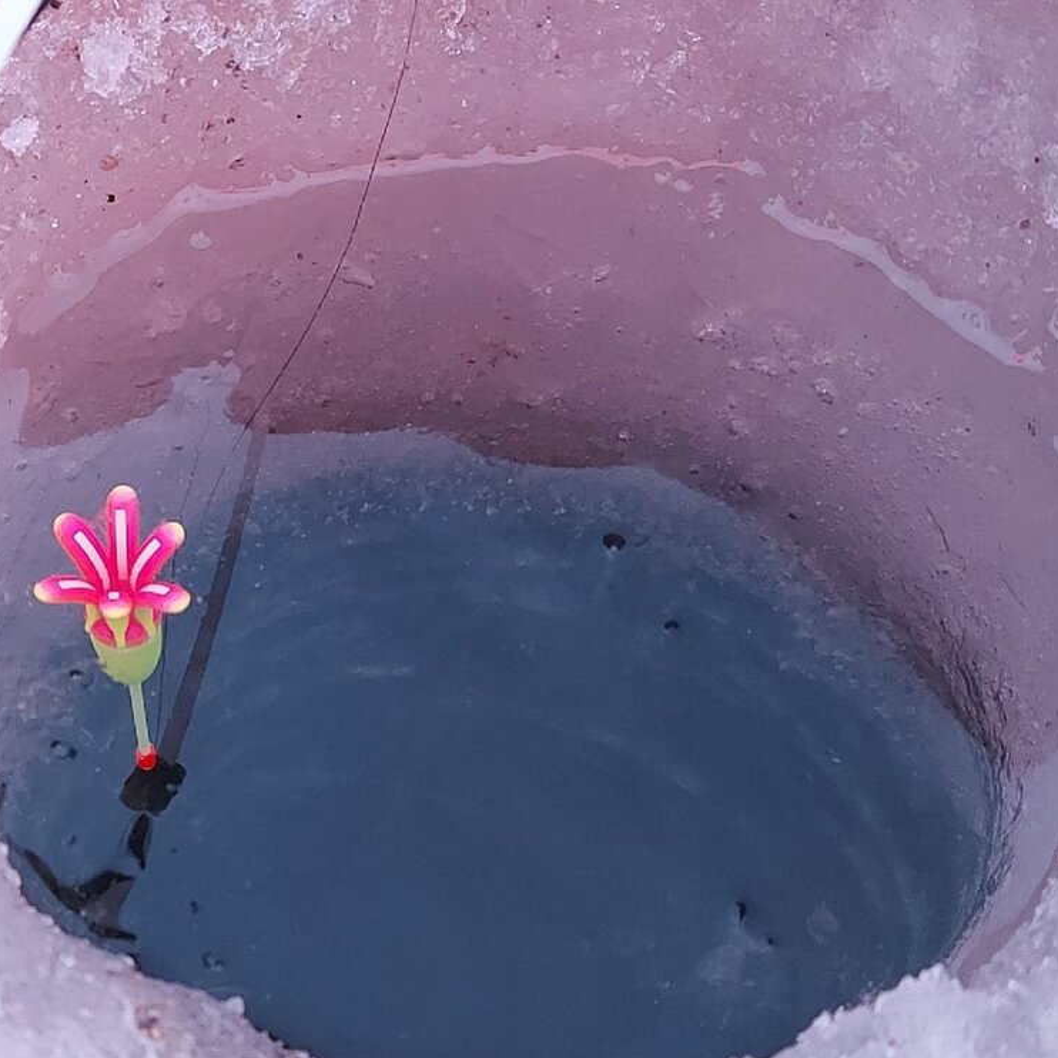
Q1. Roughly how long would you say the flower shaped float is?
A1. 0.037 metres

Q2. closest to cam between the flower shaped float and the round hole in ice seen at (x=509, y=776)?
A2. the flower shaped float

